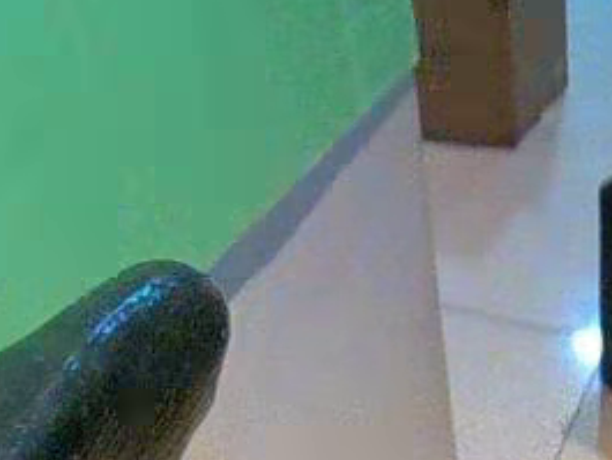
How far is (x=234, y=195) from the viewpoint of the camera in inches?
16.12

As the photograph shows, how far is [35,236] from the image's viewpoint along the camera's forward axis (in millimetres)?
312

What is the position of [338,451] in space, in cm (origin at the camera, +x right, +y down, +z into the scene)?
(2.0, 12.9, 54.4)

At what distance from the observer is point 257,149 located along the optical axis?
1.377 ft

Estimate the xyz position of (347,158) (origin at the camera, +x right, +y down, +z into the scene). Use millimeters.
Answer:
(23, -37, 497)

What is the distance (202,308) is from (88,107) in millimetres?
238

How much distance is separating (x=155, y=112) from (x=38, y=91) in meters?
0.057

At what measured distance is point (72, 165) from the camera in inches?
12.71

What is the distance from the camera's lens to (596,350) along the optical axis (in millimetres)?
1068

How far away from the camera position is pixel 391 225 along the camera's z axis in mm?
560

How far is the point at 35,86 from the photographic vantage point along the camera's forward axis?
1.001 feet

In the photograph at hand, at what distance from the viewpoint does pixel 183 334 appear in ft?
0.314

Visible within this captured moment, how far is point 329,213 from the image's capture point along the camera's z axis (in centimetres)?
48.9

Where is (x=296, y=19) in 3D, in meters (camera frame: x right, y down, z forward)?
(-0.003, -0.095, 0.431)
